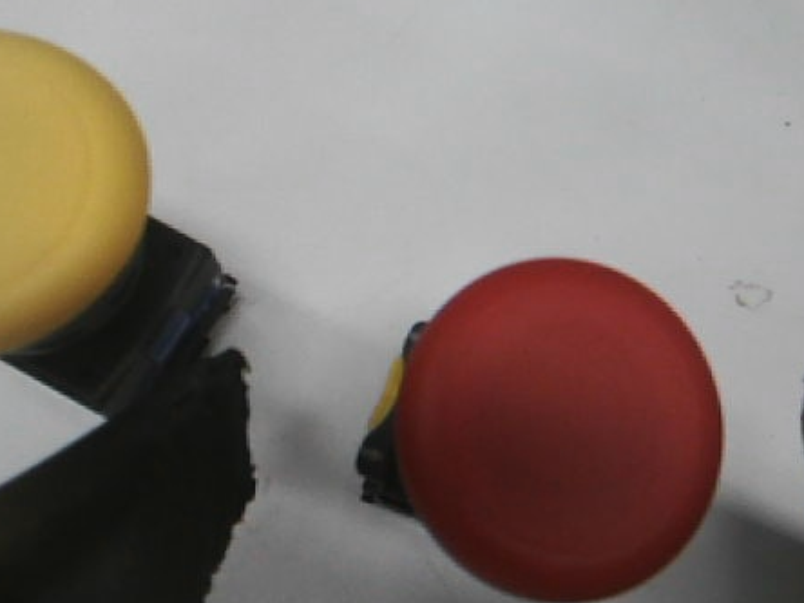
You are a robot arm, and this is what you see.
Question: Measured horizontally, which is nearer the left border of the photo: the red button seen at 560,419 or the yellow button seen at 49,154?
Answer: The yellow button.

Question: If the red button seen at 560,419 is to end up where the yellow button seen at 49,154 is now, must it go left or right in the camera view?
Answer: Left.

